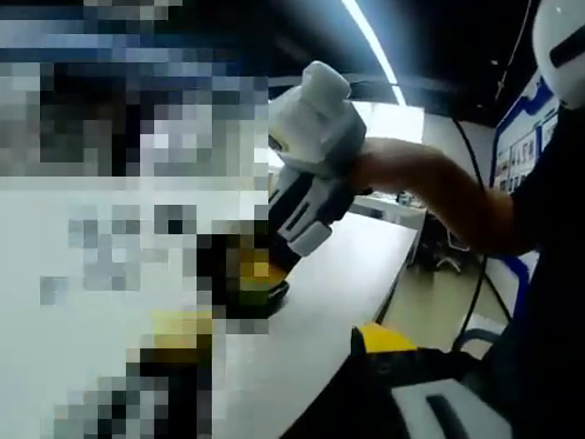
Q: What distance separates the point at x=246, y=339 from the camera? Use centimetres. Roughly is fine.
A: ~18 centimetres
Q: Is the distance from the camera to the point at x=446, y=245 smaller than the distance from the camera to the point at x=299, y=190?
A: No
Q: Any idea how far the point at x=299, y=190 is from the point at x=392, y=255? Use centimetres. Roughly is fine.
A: ~34 centimetres
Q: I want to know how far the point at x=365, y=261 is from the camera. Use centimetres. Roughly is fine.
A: ~42 centimetres
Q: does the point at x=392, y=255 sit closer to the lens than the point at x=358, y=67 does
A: Yes
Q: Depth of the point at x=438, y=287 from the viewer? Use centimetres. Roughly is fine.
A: ~216 centimetres
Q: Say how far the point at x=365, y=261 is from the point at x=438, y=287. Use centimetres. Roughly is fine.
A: ~230 centimetres
